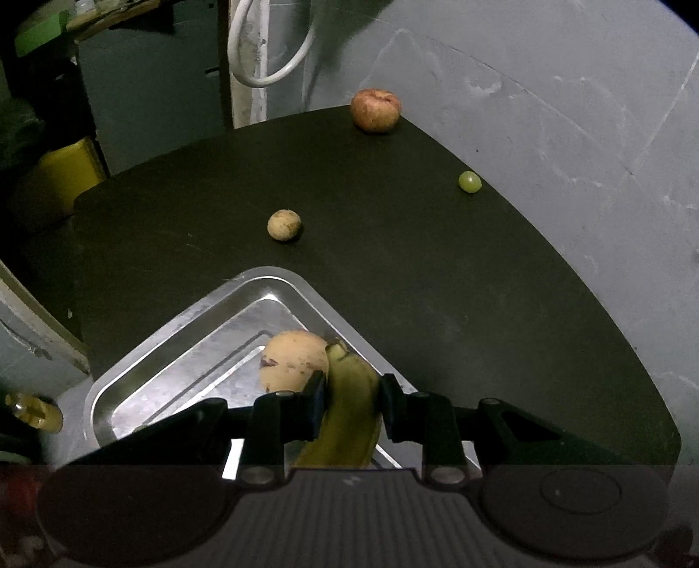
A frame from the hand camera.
In terms of distance to the camera, between the point at 202,123 and the point at 176,210 the larger belongs to the point at 202,123.
Along the camera's viewing axis, the point at 580,401 is 24.5 cm out.
The estimated depth of the point at 535,311 from the camera is 29.0 cm.
The depth of the point at 271,316 is 24.1 cm.
